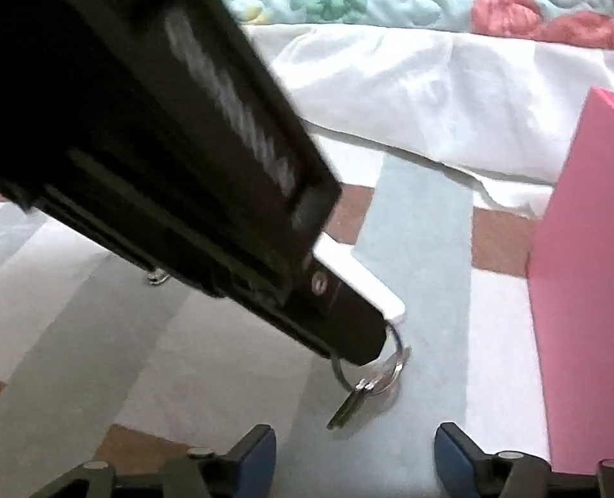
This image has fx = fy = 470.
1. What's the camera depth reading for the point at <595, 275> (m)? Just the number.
0.145
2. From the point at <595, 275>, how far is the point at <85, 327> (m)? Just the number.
0.224
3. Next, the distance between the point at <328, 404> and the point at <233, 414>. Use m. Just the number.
0.038
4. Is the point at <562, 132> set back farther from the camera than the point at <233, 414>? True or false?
true
